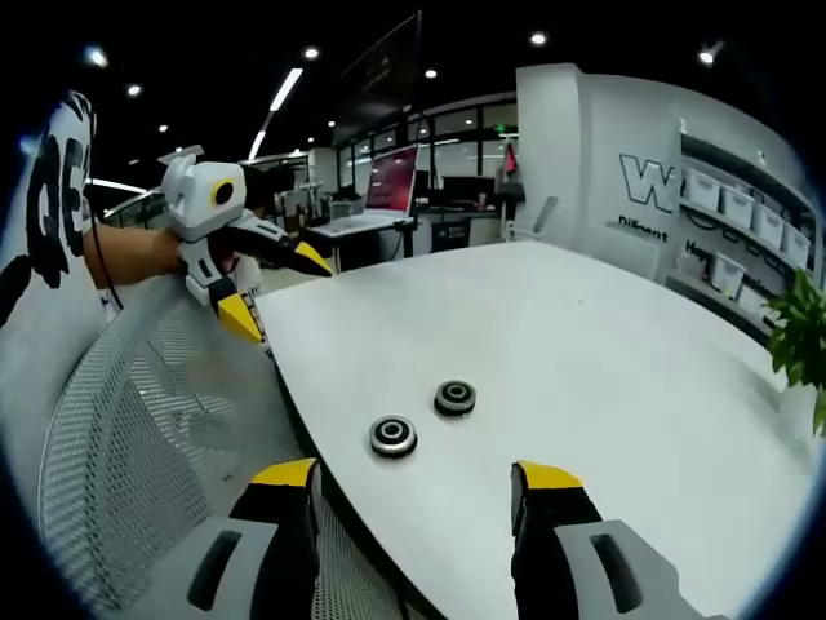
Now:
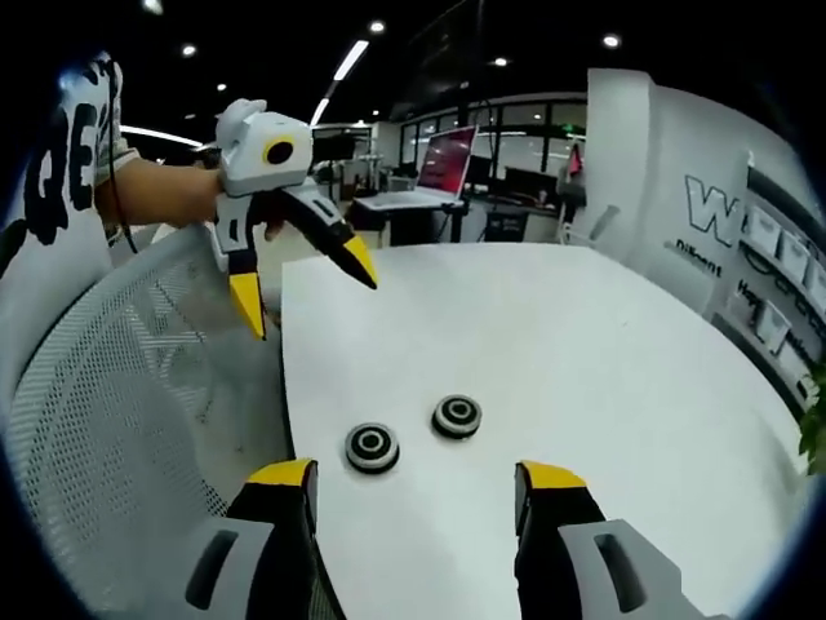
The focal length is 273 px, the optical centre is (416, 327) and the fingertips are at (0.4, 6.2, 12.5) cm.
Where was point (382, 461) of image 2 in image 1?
[404, 445]
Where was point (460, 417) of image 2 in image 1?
[458, 397]
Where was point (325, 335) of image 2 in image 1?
[314, 351]
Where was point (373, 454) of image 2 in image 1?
[395, 440]
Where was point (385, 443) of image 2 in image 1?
[404, 430]
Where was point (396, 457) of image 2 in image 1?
[416, 440]
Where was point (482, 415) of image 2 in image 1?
[475, 393]
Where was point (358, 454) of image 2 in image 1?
[382, 441]
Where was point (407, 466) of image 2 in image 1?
[424, 447]
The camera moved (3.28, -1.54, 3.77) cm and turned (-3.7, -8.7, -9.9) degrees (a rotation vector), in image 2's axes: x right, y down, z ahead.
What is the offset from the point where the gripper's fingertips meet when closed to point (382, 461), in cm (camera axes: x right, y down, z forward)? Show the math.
Same point in image 1: (404, 445)
Lens distortion: small
With the camera's turn undone = (404, 445) rotated by (3.7, 8.7, 9.9) degrees = (427, 424)
Disparity in x = 427 − 382 = 45 px
Pixels from centre = 427 − 416 = 11 px
Depth = (focal length × move right − pixels from centre × move ahead) ÷ disparity = (273 × 3.28 − 11 × 3.77) ÷ 45 = (895.44 − 41.47) ÷ 45 = 853.97 ÷ 45 = 19.0 cm
Right of the camera ≈ -2.6 cm
Down from the camera ≈ 10.3 cm
From the fingertips = (right, down, depth) − fingertips = (-2.6, 10.3, 19.0) − (0.4, 6.2, 12.5) = (-3.0, 4.1, 6.5) cm
If I closed now, would that point be between the fingertips? no
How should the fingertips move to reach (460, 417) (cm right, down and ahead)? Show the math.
Same point in image 1: (458, 397)
Lens distortion: small
With the camera's turn undone = (458, 397) rotated by (3.7, 8.7, 9.9) degrees = (489, 390)
Disparity in x = 489 − 460 = 29 px
Pixels from centre = 489 − 416 = 73 px
Depth = (focal length × move right − pixels from centre × move ahead) ÷ disparity = (273 × 3.28 − 73 × 3.77) ÷ 29 = (895.44 − 275.21) ÷ 29 = 620.23 ÷ 29 = 21.4 cm
Right of the camera ≈ 3.6 cm
Down from the camera ≈ 7.5 cm
From the fingertips = (right, down, depth) − fingertips = (3.6, 7.5, 21.4) − (0.4, 6.2, 12.5) = (3.2, 1.3, 8.9) cm
If I closed now, would that point be between the fingertips? no
